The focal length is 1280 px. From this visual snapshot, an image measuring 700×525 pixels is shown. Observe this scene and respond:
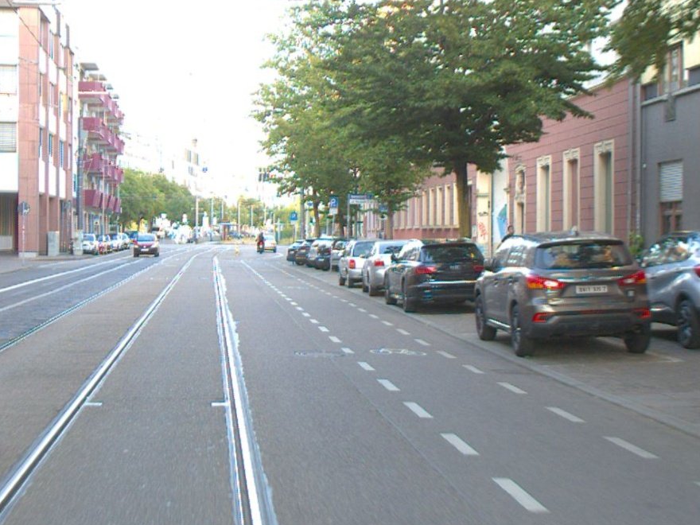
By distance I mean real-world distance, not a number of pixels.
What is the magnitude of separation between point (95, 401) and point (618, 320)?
314 inches

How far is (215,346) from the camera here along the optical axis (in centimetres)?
1749

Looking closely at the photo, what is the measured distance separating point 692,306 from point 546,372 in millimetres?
2563

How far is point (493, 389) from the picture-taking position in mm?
13841

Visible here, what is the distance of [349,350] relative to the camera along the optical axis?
17.8 meters

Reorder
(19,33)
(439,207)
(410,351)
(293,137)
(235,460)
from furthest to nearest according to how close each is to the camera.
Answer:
1. (19,33)
2. (439,207)
3. (293,137)
4. (410,351)
5. (235,460)

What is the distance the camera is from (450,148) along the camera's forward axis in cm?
3021

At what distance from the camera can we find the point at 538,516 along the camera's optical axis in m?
7.40

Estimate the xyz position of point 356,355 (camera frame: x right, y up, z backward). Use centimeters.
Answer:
(8, -118, -1736)

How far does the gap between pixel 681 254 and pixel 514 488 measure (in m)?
11.2

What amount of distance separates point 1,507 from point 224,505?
1.26m

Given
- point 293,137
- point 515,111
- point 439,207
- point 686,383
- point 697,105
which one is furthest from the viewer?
point 439,207

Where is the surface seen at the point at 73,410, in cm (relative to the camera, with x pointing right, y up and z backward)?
(-240, -123, -1104)

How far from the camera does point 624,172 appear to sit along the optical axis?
113 feet

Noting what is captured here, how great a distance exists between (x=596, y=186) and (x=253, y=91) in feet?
100

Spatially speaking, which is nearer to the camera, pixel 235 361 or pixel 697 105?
pixel 235 361

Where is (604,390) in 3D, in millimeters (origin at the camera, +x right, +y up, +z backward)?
(2686, -1295, -13957)

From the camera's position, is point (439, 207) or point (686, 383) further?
point (439, 207)

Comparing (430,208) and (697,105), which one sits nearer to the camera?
(697,105)

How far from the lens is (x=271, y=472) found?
8.34 m

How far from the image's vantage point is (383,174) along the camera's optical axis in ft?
145

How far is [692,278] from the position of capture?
1806 cm

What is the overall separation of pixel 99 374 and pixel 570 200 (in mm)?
27533
